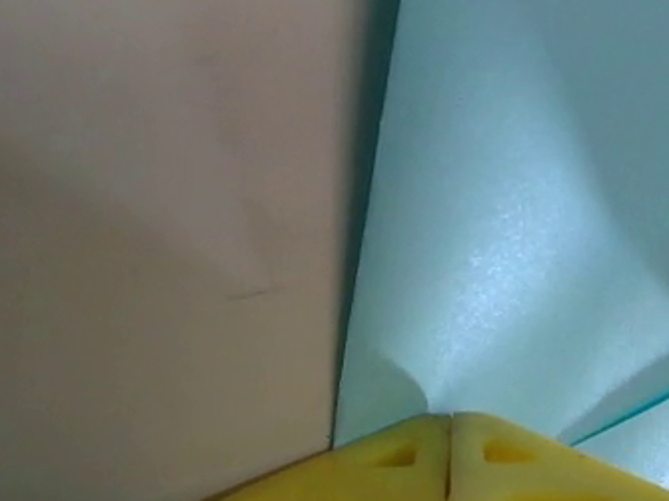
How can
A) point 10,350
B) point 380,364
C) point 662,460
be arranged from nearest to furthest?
point 10,350
point 380,364
point 662,460

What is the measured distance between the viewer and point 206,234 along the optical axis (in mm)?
65

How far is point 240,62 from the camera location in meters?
0.06

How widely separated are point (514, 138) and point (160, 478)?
46mm

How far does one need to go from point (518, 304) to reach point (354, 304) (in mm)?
24

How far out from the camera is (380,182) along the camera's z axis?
0.07 m

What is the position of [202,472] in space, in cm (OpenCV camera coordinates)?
(-1.2, 2.0, 7.5)

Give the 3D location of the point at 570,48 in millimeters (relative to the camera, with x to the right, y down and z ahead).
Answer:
(25, -21, 79)

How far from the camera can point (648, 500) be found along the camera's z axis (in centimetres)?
6.9

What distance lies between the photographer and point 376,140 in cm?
7.1

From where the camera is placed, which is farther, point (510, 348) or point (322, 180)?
point (510, 348)

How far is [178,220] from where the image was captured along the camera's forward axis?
0.207 feet

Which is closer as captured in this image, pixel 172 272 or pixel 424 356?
pixel 172 272

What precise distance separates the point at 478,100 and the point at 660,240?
46mm

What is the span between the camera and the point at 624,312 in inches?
4.23

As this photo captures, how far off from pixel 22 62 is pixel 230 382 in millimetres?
34

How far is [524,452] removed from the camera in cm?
8.1

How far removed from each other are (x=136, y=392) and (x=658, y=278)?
0.247ft

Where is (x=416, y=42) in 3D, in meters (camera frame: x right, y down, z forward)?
(0.007, -0.018, 0.067)

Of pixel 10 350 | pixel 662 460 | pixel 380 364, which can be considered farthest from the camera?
pixel 662 460

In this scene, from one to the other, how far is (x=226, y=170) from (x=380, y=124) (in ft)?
0.05

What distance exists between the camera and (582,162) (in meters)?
0.09

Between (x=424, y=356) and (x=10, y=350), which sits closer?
(x=10, y=350)
